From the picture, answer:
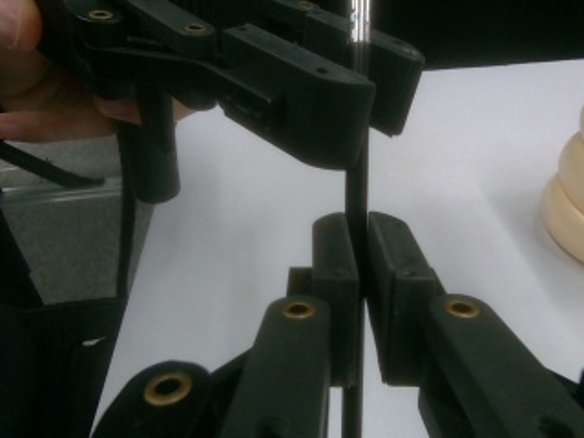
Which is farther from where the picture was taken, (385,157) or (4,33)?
(385,157)

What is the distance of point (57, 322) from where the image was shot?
0.38m

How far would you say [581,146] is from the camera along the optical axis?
8.87 inches

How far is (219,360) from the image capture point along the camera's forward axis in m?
0.21

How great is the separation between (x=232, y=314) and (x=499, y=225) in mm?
191

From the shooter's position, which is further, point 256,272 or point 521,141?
point 521,141

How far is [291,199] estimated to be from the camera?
0.991 ft

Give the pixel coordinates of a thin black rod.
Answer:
[354, 192]

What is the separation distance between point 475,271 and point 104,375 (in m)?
0.23

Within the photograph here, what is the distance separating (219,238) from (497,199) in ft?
0.68

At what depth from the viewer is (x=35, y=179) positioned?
1.30 meters

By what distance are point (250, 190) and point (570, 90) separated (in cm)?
35.8

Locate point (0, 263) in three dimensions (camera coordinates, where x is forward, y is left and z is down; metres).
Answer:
(0.398, 0.279, 0.043)

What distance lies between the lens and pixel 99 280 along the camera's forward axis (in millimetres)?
1005

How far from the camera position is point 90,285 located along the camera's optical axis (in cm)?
99.5

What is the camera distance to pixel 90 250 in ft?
3.53

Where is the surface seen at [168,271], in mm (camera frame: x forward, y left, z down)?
(262, 79, 34)

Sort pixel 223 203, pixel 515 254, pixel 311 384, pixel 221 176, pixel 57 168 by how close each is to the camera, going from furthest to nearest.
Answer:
pixel 57 168 > pixel 221 176 > pixel 223 203 > pixel 515 254 > pixel 311 384
